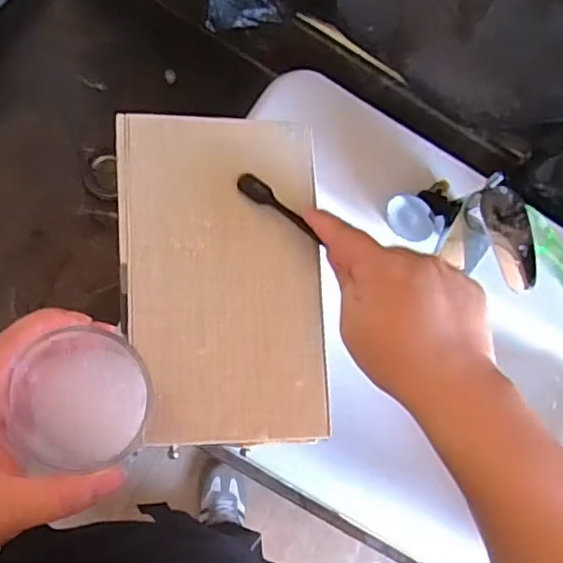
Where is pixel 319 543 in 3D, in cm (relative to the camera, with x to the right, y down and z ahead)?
(9.0, 62.0, 137.8)

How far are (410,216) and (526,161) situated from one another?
0.163 metres

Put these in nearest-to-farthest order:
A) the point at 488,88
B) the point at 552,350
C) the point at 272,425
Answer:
the point at 272,425 < the point at 488,88 < the point at 552,350

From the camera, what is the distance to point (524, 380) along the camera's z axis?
805mm

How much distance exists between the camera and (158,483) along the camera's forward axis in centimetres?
134.3

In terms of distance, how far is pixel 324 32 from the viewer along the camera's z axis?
757mm

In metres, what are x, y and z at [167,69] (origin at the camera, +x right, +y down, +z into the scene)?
(-0.152, -0.276, 0.820)

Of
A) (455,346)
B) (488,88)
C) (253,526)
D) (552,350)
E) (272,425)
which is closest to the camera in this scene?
(455,346)

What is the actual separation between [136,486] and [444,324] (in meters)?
1.177

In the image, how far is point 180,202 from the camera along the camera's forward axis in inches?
16.11

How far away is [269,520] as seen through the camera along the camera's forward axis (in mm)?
1361

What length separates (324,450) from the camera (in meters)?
0.741

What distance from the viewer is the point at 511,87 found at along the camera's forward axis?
25.89 inches

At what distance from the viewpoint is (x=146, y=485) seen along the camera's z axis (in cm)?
134.5

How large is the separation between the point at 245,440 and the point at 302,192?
6.88 inches

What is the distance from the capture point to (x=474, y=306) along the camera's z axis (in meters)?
0.372

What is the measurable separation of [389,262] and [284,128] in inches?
5.61

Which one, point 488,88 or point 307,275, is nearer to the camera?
point 307,275

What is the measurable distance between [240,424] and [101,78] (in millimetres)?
596

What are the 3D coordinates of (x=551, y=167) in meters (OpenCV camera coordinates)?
(0.305, -0.126, 0.739)

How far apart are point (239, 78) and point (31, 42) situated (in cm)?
26.8

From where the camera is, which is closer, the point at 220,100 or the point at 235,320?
the point at 235,320

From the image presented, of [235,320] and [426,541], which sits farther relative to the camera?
[426,541]
